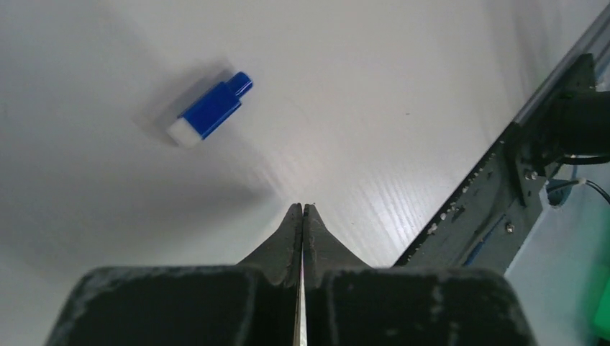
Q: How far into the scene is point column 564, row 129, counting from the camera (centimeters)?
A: 30.0 cm.
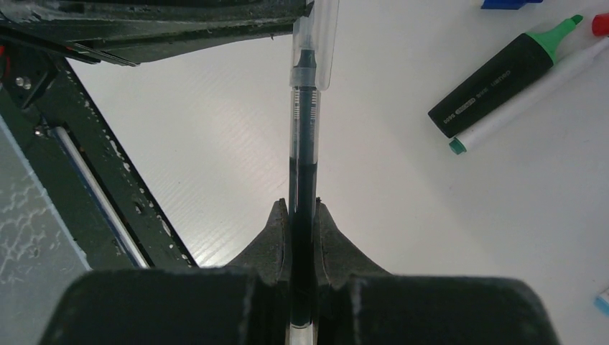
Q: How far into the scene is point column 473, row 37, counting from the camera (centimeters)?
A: 20.9 cm.
